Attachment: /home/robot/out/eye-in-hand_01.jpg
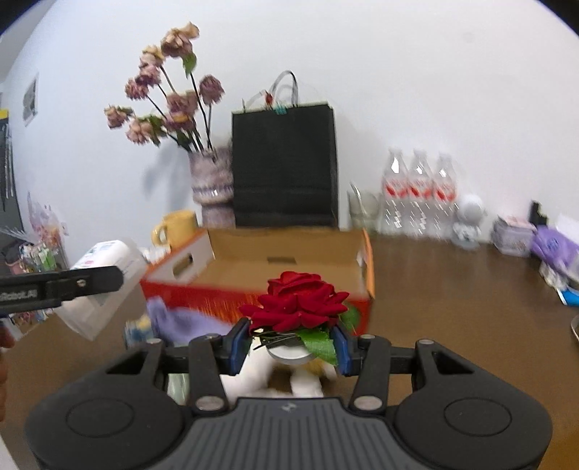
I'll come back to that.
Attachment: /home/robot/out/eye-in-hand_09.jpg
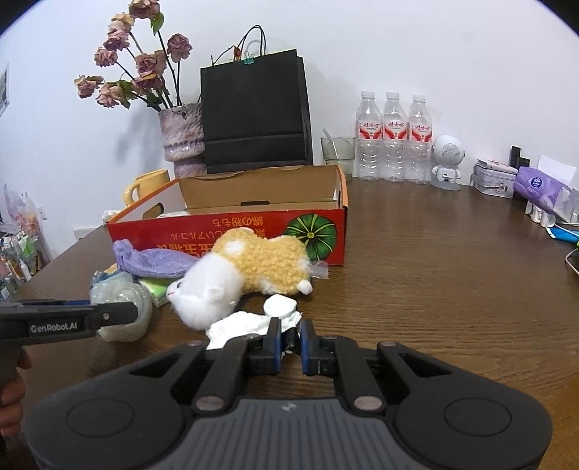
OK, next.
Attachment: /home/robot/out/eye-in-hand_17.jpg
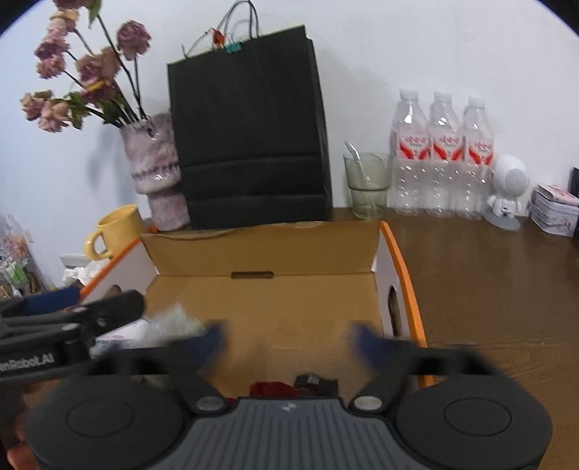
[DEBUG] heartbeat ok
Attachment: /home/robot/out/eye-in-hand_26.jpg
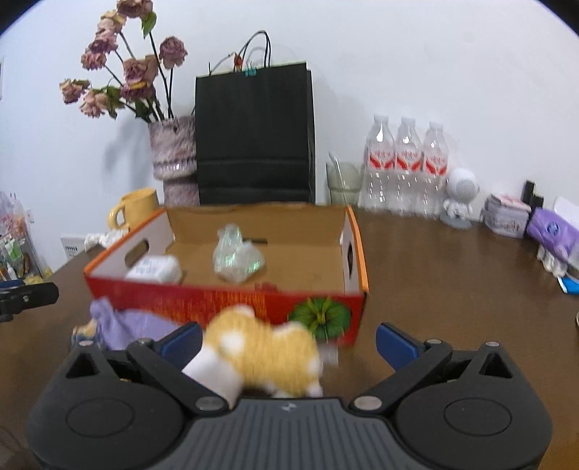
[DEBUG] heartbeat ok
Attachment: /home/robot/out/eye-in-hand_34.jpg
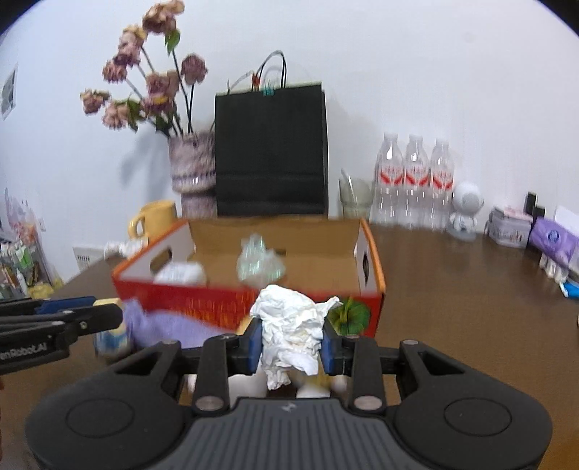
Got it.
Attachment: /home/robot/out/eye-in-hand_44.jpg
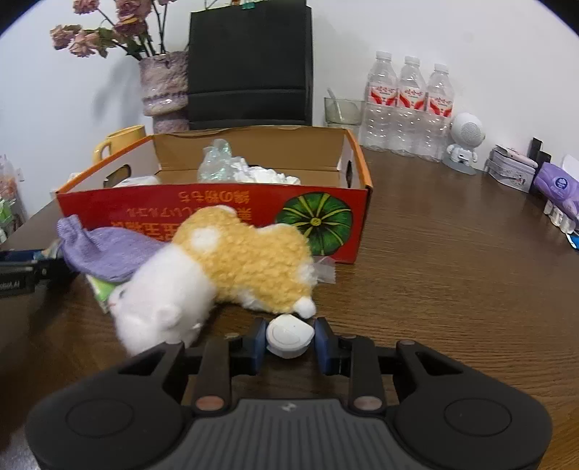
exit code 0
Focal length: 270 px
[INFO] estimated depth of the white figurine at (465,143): 17.7 inches.
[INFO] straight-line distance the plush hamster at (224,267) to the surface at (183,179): 11.7 inches.
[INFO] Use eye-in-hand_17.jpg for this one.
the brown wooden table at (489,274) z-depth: 11.3 inches.
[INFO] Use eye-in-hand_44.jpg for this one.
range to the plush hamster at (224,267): 6.3 inches.
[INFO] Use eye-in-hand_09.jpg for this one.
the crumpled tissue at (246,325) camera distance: 7.6 inches.
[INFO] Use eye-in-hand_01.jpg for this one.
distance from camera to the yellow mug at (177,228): 25.6 inches.
